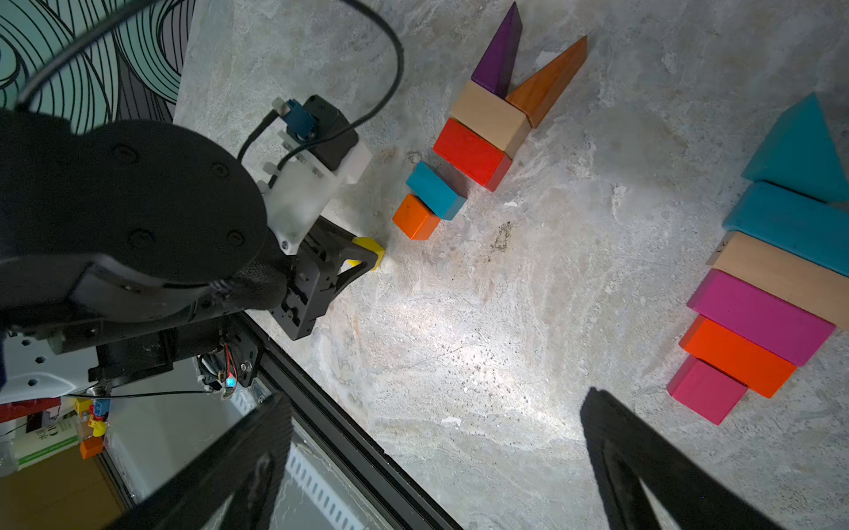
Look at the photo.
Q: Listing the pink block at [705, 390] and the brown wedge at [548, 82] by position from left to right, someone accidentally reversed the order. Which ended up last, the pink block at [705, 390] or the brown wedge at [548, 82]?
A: the brown wedge
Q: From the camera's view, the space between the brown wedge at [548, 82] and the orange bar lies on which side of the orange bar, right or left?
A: left
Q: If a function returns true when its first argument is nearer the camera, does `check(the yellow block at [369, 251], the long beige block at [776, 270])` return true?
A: no
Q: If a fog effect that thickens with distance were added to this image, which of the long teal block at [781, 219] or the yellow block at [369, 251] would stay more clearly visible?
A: the long teal block
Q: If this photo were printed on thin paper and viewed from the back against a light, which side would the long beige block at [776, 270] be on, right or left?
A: left
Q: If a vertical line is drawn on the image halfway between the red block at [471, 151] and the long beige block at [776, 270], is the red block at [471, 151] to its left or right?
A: left
